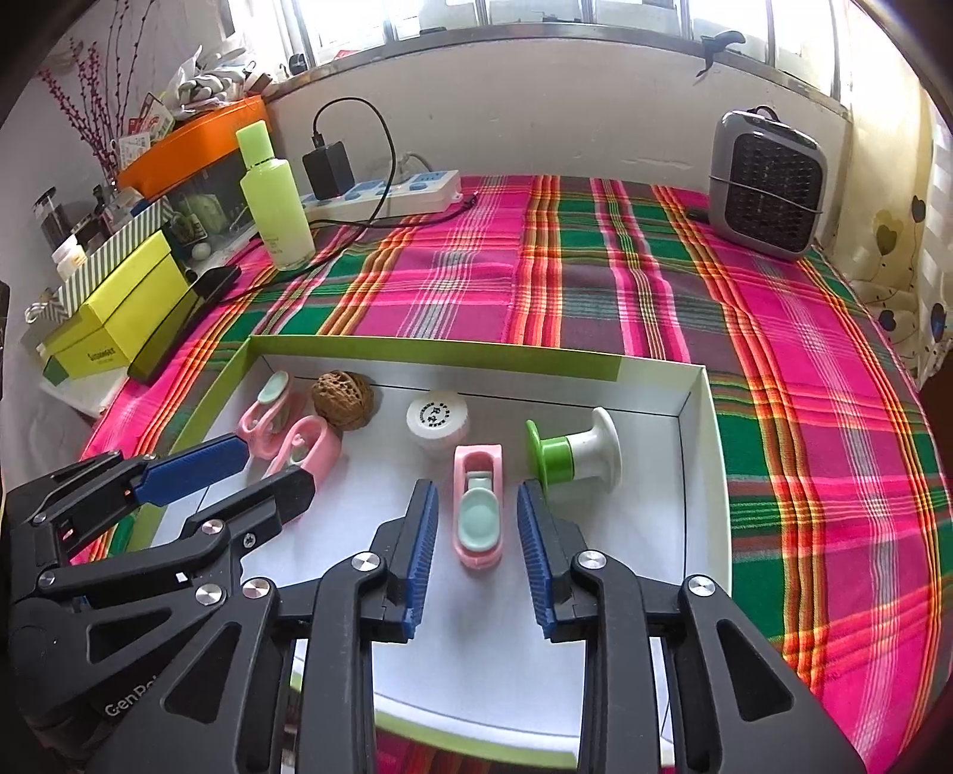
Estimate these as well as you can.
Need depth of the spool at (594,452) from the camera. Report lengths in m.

0.125 m.

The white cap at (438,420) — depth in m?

0.151 m.

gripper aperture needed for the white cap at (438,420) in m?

0.026 m.

